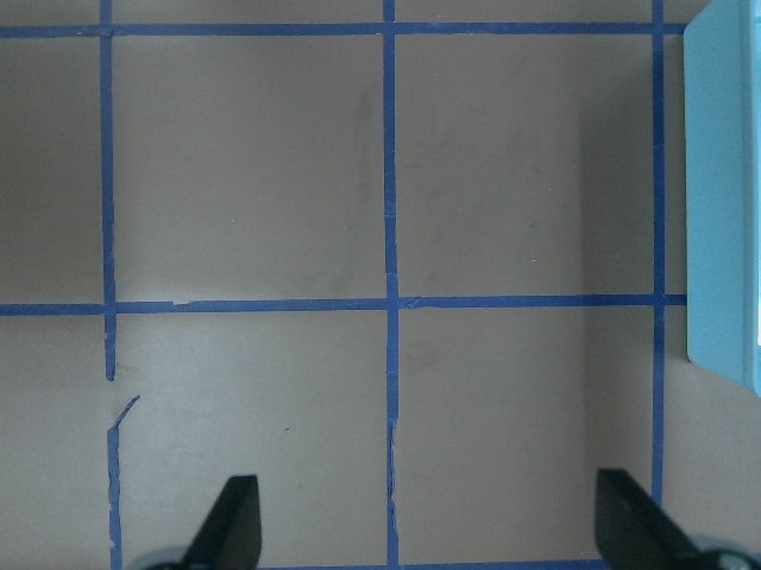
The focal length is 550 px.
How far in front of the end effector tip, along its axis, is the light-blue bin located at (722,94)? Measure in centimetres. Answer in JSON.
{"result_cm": 28.4}
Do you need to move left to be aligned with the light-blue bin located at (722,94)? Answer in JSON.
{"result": false}
